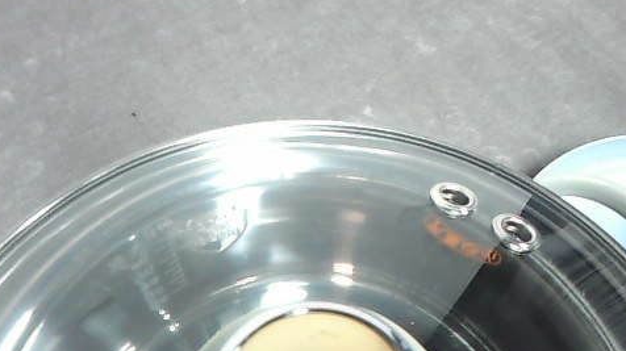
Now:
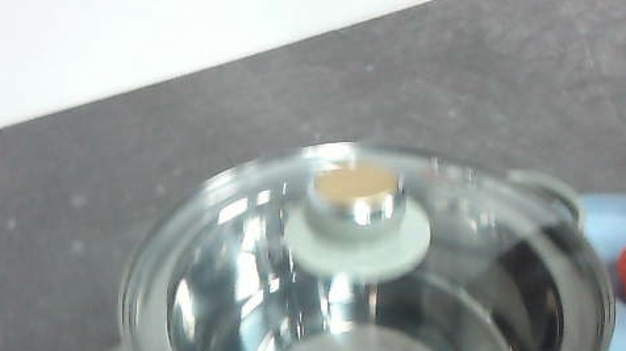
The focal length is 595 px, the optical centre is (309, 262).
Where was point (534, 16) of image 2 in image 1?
out of view
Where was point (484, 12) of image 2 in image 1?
out of view
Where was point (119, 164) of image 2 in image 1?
out of view
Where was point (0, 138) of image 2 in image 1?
out of view
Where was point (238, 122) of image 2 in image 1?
out of view
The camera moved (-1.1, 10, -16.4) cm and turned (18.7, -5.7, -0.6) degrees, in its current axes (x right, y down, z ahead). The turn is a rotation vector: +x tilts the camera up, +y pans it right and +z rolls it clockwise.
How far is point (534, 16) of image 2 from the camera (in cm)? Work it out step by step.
Same point in image 1: out of view, so can't triangulate
Estimated depth ≈ 85.0 cm
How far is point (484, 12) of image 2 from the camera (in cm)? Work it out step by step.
Same point in image 1: out of view, so can't triangulate
Estimated depth ≈ 87.0 cm
